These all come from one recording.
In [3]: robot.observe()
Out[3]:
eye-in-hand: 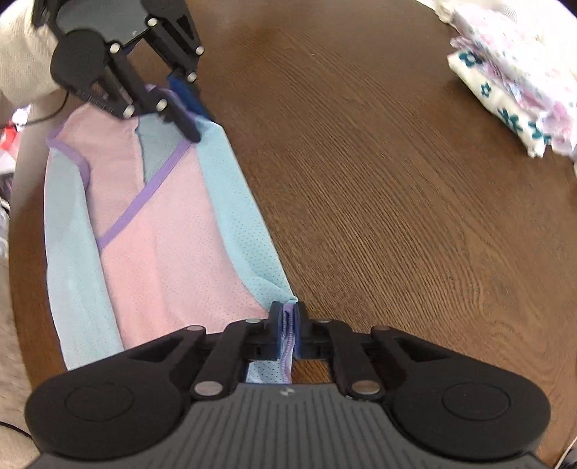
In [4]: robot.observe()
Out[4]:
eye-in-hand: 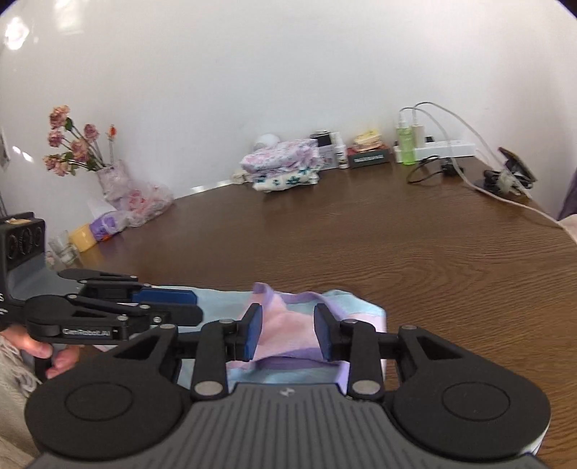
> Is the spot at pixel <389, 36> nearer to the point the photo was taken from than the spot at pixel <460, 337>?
no
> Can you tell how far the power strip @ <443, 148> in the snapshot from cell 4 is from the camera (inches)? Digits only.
21.5
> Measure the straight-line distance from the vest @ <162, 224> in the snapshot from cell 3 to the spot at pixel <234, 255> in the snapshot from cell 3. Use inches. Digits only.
2.5
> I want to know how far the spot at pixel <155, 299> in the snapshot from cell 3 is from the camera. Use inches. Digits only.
6.5
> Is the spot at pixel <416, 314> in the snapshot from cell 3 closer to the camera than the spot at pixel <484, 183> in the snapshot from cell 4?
yes
